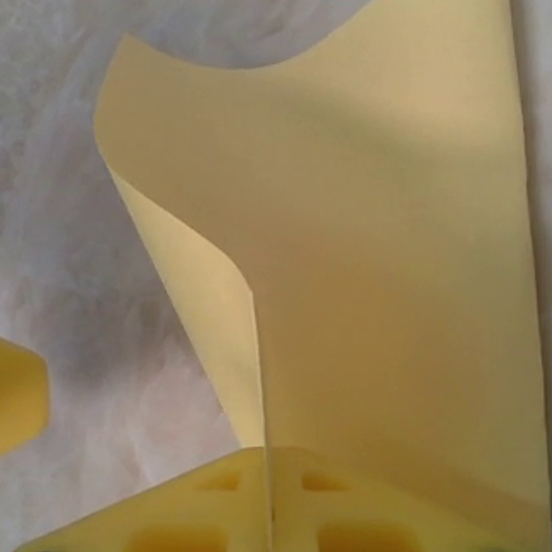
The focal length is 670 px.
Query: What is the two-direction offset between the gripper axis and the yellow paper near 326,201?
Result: It's 0.9cm right and 2.5cm up.
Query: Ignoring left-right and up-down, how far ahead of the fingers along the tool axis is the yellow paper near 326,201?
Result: Looks like 4.2cm.
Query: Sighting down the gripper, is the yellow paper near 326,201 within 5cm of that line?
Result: yes
